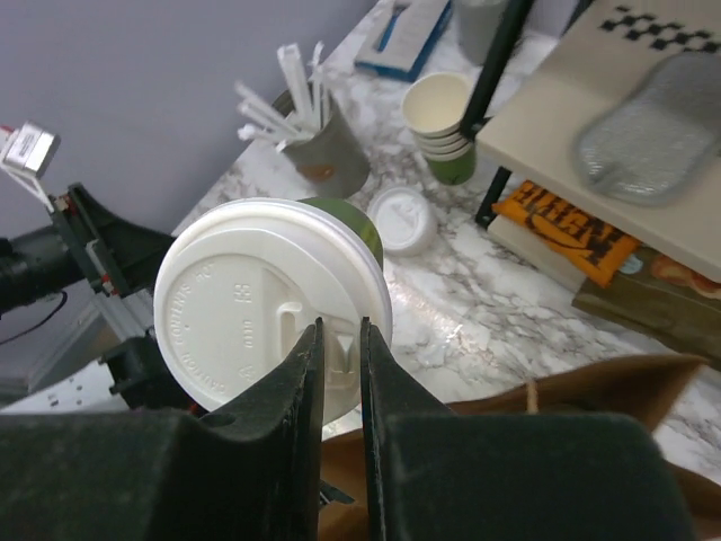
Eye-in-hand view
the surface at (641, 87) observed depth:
37 centimetres
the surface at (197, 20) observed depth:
67 centimetres
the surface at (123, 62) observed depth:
63 centimetres
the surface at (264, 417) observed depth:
7 centimetres
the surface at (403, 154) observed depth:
71 centimetres
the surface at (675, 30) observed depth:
39 centimetres
